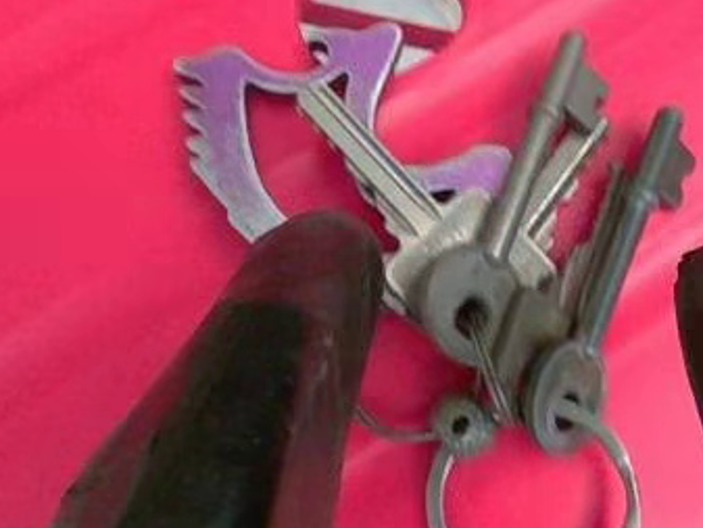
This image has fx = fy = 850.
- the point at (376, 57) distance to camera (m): 0.14
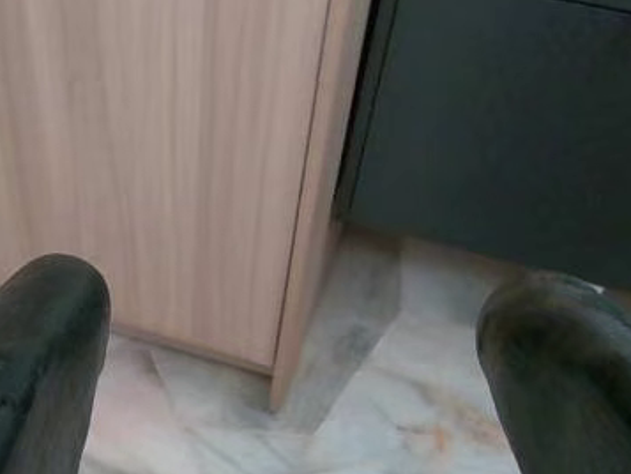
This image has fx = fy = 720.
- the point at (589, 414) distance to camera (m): 0.08
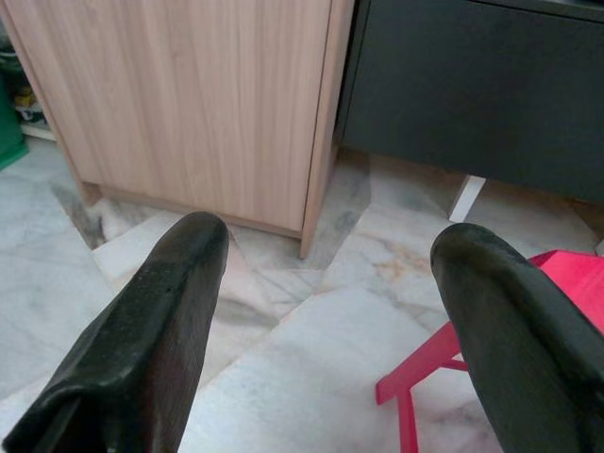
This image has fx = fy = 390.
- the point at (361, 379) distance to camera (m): 0.71
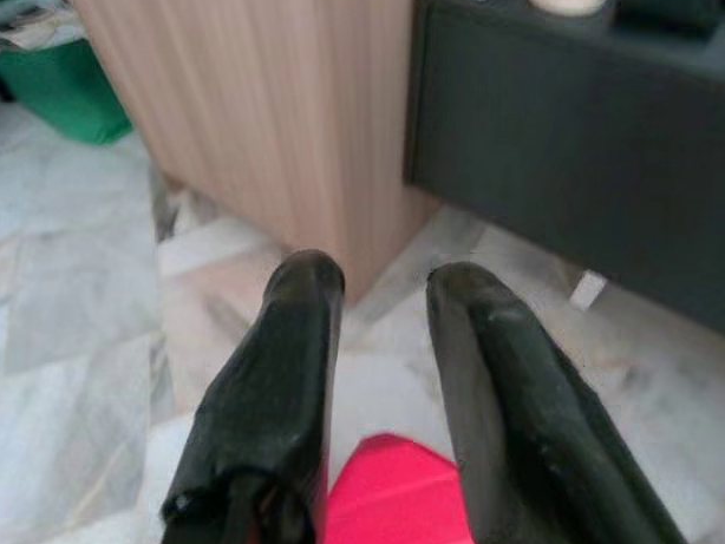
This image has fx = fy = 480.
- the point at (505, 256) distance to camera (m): 1.02
